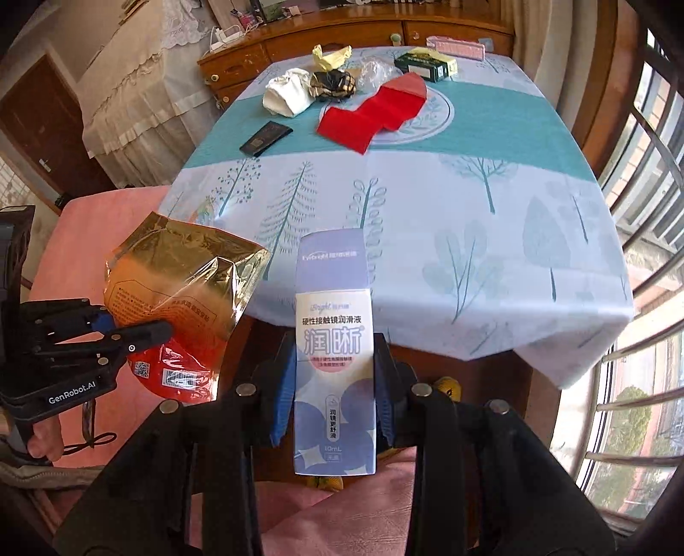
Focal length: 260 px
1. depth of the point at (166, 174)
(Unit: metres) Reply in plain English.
The point at (166, 174) has a depth from the camera of 1.348 m.
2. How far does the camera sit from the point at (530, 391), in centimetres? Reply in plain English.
From the viewpoint of this photo, the point at (530, 391) is 56.8 cm away.
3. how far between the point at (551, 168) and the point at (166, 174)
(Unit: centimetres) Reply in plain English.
The distance from the point at (551, 168) to the point at (166, 174) is 180.1 cm.
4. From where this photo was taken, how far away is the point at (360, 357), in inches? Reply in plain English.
Looking through the camera, the point at (360, 357) is about 4.0 in away.
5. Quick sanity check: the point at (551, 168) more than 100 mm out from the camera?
Yes
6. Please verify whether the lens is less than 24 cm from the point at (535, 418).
No
